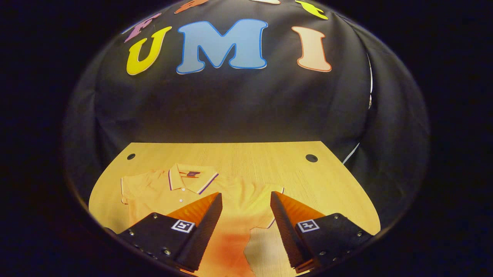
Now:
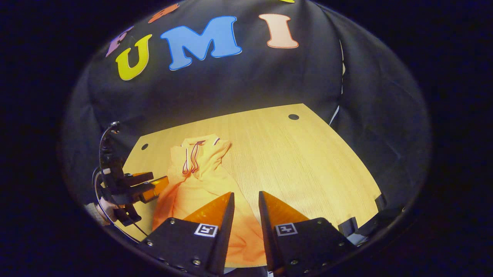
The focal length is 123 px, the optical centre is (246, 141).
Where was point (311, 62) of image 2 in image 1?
[339, 92]
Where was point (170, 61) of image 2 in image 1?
[179, 61]
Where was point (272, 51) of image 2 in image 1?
[301, 72]
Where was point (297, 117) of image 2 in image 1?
[315, 158]
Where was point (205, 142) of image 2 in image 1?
[200, 175]
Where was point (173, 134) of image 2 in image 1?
[165, 152]
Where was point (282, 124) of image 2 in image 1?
[298, 166]
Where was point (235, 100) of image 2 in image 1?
[247, 125]
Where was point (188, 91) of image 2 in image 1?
[193, 104]
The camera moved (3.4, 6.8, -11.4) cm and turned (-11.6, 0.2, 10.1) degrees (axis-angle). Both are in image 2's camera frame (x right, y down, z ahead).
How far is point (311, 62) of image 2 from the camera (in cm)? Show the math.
Same point in image 1: (339, 92)
Lens distortion: too large to triangulate
Depth: about 47.0 cm
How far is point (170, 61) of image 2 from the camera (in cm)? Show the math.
Same point in image 1: (179, 61)
Lens distortion: too large to triangulate
Depth: about 39.0 cm
